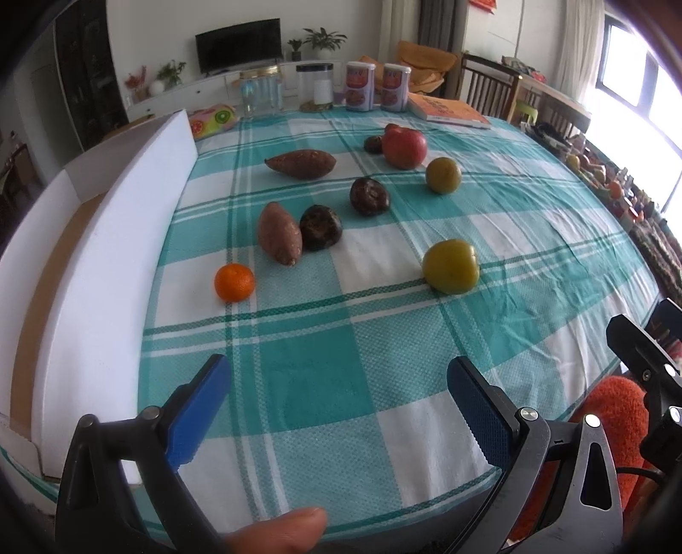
Query: Where in the image do you see the small orange, and how far from the camera (in centimeters)?
Result: (234, 282), 20.1cm
